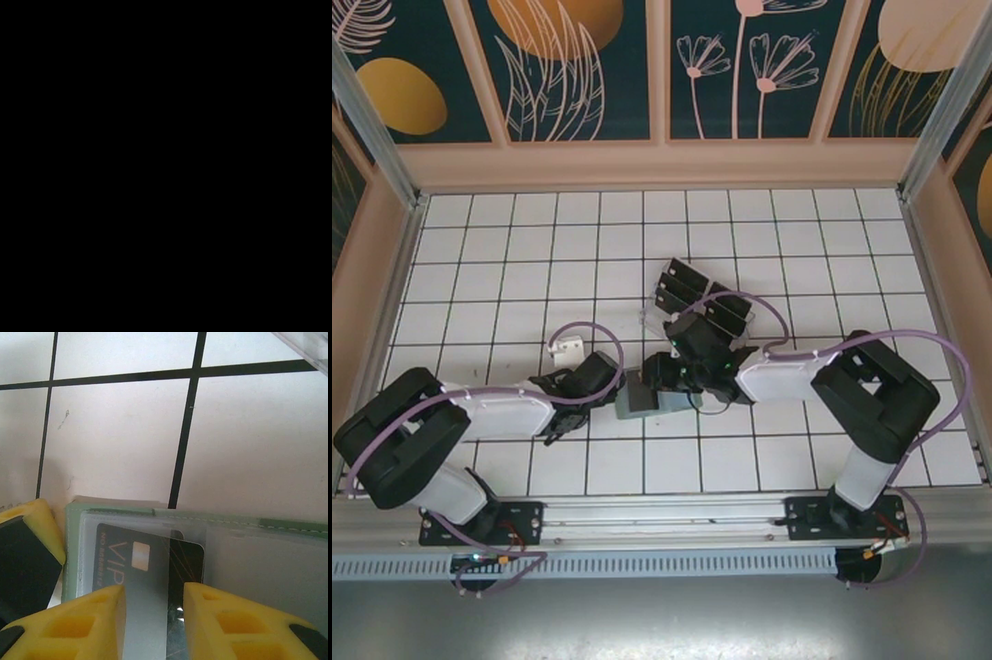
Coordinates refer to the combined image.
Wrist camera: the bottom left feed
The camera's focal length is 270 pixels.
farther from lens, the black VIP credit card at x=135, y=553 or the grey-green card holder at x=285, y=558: black VIP credit card
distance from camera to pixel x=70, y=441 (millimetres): 151
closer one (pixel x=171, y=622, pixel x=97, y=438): pixel x=171, y=622
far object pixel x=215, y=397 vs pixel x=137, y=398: pixel x=137, y=398
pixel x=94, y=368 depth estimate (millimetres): 140
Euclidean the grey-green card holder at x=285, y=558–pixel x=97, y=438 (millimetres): 102
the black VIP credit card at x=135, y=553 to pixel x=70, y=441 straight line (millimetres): 76
